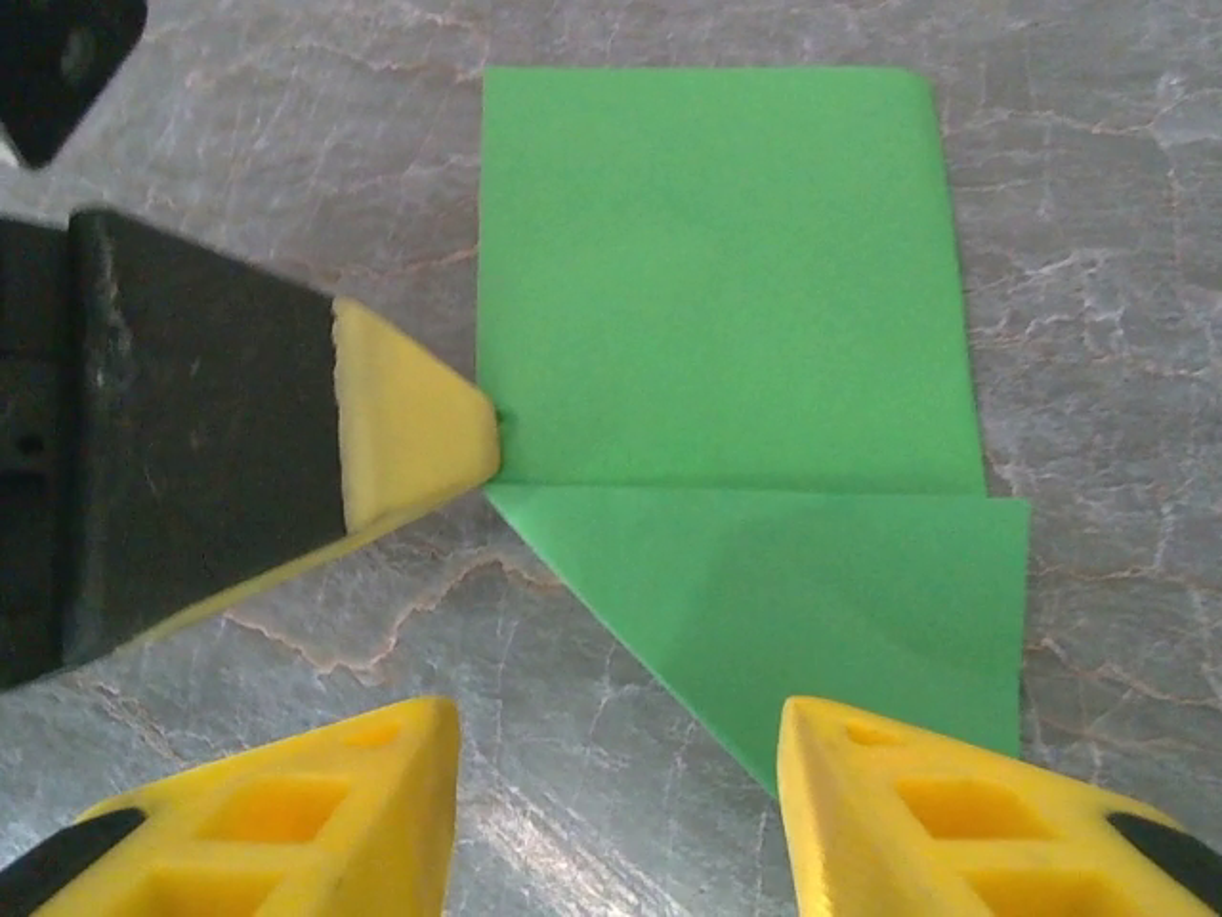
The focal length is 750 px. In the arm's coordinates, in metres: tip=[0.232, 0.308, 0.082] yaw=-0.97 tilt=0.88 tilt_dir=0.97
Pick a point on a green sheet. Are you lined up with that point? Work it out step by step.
Green sheet: at (726, 325)
Where the gripper would land, going straight down: (737, 728)
Gap right in the picture ≈ 0.004 m
Gap up in the picture ≈ 0.082 m
Picture right, in the arm's axes = (cos(yaw), sin(yaw)) = (cos(-0.97), sin(-0.97)) = (0.565, -0.825)
Picture up, in the arm's axes = (-sin(yaw), cos(yaw)) = (0.825, 0.565)
Move = gap right · picture right + gap up · picture up = 0.004 · (0.565, -0.825) + 0.082 · (0.825, 0.565) = (0.070, 0.043) m
Target = tip + move = (0.232, 0.308) + (0.070, 0.043) = (0.302, 0.351) m
Length of the move = √(0.070² + 0.043²) = 0.082 m
Lined up (within 0.02 m)? 0.082 ≥ 0.02, so no
